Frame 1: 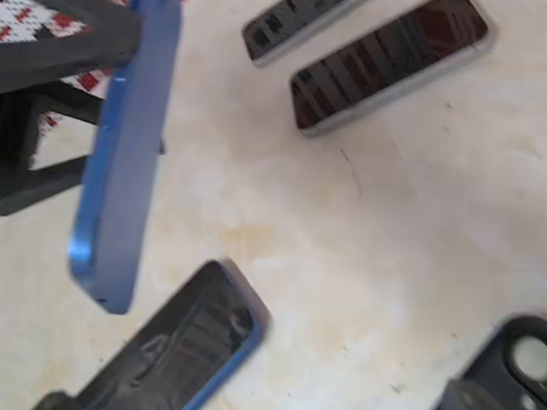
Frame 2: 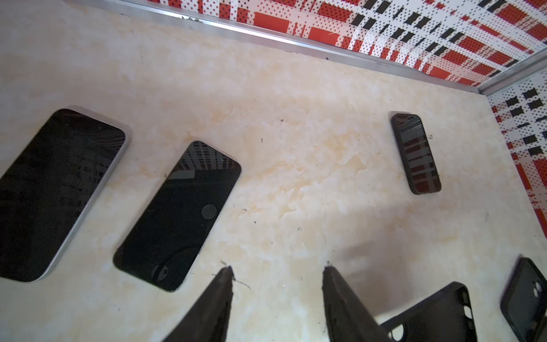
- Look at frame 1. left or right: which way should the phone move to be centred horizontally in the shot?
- left
